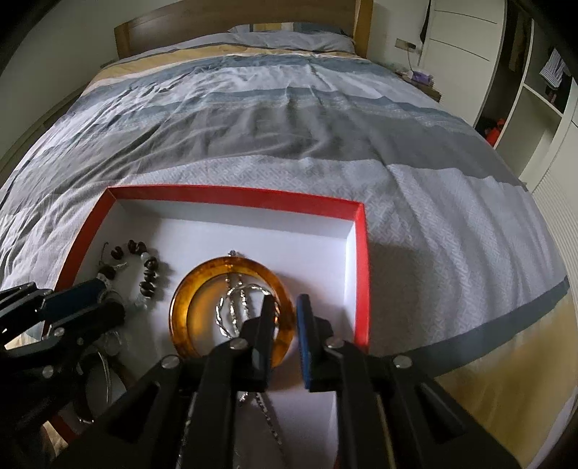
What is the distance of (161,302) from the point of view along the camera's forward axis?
130 mm

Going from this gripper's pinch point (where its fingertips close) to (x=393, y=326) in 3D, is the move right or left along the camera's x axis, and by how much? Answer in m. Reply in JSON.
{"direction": "right", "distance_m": 0.067}

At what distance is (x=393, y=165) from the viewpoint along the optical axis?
0.694 feet

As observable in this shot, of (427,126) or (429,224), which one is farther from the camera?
(427,126)

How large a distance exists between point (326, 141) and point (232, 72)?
19.91 inches

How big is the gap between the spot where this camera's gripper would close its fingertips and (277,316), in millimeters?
13

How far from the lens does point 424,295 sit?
5.18 inches

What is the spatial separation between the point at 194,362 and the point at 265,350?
2.8cm

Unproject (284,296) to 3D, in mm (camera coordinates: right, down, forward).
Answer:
(-1, 31, 124)

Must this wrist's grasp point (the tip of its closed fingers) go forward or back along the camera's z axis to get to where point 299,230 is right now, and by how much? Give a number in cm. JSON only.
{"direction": "forward", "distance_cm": 2.5}

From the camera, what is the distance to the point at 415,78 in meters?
1.02

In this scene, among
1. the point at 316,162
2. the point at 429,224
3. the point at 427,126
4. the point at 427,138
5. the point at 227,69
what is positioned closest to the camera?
the point at 429,224

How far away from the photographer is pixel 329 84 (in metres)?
0.39

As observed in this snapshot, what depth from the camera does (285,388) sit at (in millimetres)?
106

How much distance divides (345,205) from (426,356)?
114 mm

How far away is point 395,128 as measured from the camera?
10.65 inches

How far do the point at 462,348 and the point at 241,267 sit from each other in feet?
0.54

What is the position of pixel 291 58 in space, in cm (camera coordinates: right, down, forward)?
(2.1, -72.6, 64.6)

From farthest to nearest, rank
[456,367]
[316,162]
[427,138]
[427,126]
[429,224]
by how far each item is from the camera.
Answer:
[427,126], [427,138], [316,162], [429,224], [456,367]

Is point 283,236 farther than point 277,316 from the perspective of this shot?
Yes

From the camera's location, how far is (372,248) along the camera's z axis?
0.501 feet

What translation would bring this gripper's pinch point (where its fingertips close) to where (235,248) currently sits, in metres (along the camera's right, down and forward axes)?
(-0.036, -0.033, 0.022)

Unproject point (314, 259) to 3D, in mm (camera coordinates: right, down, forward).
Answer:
(19, 11, 147)

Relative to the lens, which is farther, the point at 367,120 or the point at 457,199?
the point at 367,120

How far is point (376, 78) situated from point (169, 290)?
756 millimetres

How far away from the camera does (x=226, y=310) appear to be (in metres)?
0.13

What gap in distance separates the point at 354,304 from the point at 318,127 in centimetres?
22.4
